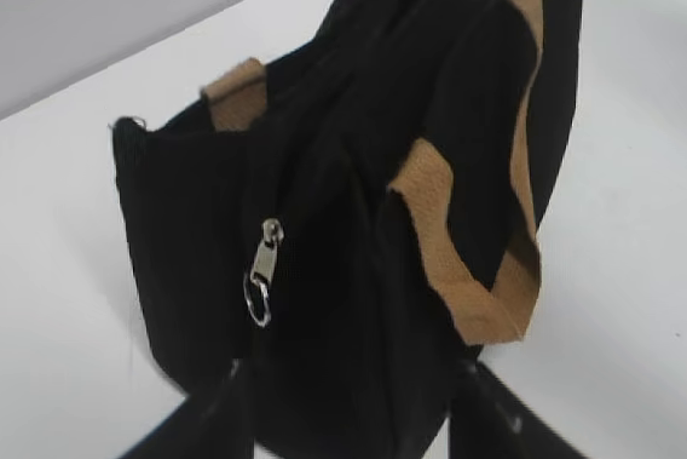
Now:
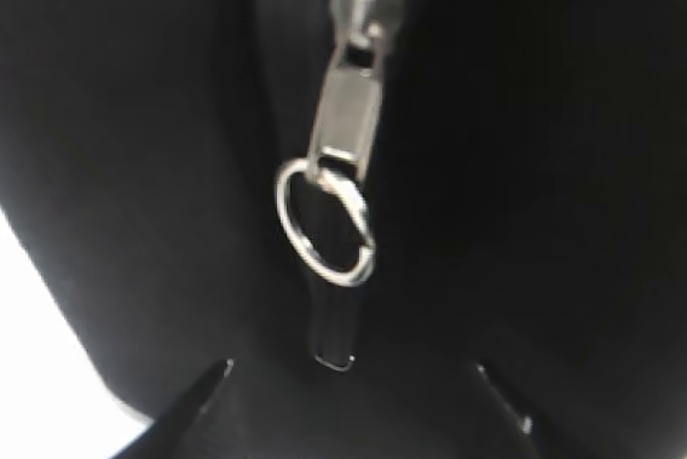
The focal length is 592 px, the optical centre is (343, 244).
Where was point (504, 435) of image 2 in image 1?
on the gripper
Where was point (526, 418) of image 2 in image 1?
on the gripper
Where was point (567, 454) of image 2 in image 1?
on the gripper
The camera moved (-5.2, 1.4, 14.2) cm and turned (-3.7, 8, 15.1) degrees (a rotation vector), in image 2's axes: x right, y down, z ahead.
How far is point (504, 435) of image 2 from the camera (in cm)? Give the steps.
In image 1: it moves with the camera, so can't triangulate
Depth by eye ~ 9.0 cm
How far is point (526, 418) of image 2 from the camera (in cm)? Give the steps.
In image 1: it moves with the camera, so can't triangulate
Depth by eye ~ 9.3 cm
